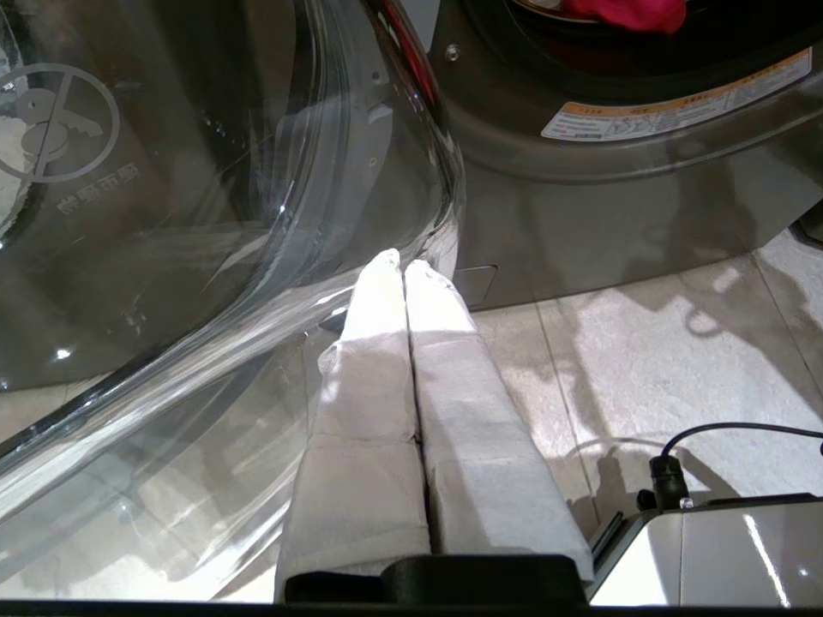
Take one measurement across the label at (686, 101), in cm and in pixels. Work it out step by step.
Physical span ~ 24.7 cm
Edges: (542, 134), (807, 74)
Span in pixels = sqrt((807 - 542)**2 + (134 - 74)**2) = 272 px
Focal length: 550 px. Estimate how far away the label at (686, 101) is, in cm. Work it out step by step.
Distance from the camera = focal length * physical span / span in pixels = 550 * 24.7 / 272 = 49.9 cm
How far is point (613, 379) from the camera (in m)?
0.773
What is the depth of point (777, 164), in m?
0.577
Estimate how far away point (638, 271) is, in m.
0.773
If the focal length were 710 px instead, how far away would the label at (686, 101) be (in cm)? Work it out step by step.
Distance from the camera = focal length * physical span / span in pixels = 710 * 24.7 / 272 = 64.5 cm
